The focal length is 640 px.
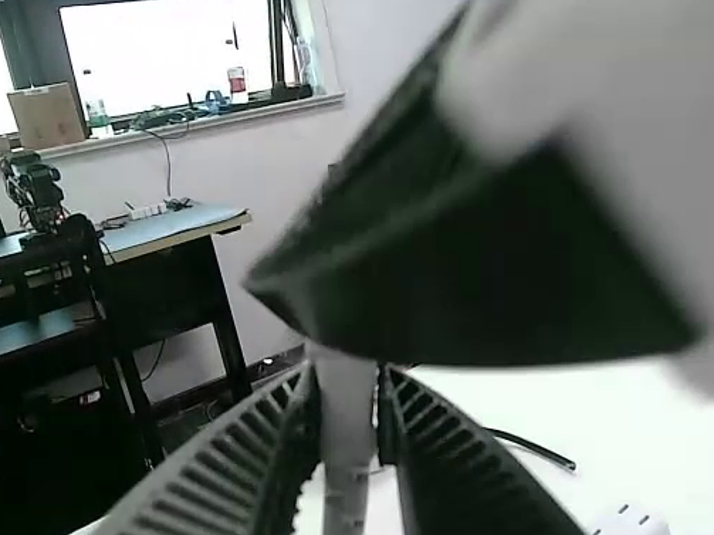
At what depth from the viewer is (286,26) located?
2179mm

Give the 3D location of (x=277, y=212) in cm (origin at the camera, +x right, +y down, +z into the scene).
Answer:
(-27.2, -19.0, 219.0)

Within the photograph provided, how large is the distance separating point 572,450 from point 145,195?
5.888 feet

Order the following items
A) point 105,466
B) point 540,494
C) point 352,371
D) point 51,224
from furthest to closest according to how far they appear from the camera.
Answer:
point 105,466, point 51,224, point 352,371, point 540,494

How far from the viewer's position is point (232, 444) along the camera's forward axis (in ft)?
0.338

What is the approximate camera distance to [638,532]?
0.314m

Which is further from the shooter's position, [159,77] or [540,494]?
[159,77]

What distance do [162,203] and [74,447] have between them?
807 millimetres

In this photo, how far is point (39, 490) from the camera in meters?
1.372

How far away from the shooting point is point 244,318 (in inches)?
86.70

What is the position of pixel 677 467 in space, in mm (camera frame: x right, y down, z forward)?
(188, 117, 374)

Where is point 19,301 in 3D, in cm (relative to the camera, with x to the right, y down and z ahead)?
(-66.3, 6.7, 127.5)

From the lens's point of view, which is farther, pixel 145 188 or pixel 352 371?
pixel 145 188

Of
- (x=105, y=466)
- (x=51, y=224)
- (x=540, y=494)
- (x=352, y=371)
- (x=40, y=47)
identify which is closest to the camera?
(x=540, y=494)

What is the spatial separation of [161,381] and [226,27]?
1165 millimetres

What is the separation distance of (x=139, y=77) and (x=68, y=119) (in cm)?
26.4

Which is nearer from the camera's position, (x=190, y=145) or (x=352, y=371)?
(x=352, y=371)

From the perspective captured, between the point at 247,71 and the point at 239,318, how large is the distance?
83.8 cm

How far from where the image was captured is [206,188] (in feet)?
6.766

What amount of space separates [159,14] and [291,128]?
529 millimetres

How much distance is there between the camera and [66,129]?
1885 millimetres

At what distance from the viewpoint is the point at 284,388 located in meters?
0.116

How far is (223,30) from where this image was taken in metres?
2.095
